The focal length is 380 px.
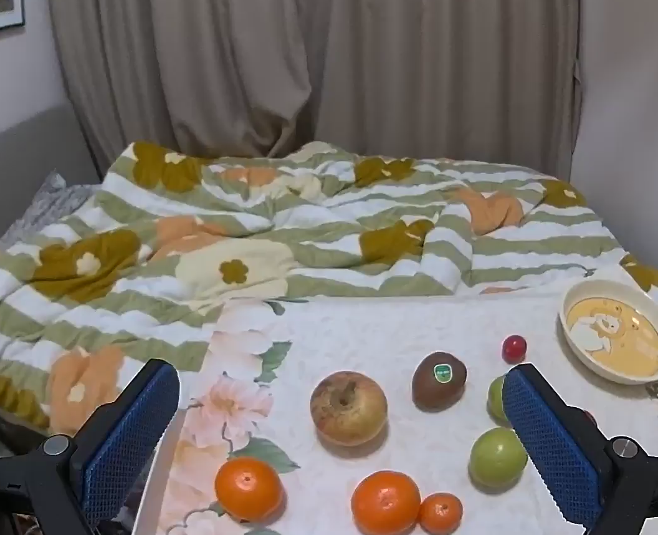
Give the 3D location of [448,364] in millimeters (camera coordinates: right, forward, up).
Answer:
(122, 372, -100)

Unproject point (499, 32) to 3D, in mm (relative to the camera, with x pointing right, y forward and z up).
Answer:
(652, 1168, 904)

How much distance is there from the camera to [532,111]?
4.480 ft

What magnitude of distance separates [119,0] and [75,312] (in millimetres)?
1220

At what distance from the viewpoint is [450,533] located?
26.2cm

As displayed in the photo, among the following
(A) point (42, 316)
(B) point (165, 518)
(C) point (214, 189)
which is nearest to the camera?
(B) point (165, 518)

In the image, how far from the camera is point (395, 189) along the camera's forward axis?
1200mm

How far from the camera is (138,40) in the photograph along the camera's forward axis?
117.0 cm

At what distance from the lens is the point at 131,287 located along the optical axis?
849 millimetres

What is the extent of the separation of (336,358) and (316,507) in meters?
0.184

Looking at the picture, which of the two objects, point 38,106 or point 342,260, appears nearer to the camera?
point 342,260

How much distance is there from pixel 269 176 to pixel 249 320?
2.625ft

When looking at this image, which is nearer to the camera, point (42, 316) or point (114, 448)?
point (114, 448)

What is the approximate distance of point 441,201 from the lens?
1094 mm

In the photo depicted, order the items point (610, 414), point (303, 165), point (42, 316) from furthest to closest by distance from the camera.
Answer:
point (303, 165), point (42, 316), point (610, 414)

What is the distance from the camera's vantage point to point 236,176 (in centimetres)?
115.9

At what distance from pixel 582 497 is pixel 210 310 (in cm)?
80.7

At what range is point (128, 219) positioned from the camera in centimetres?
102.0

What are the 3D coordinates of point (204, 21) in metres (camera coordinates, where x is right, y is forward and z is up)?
(-0.461, 1.131, 0.884)

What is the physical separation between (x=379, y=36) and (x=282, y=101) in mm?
455

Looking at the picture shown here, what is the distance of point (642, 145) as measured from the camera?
0.863 meters

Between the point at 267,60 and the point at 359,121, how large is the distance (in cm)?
46.3
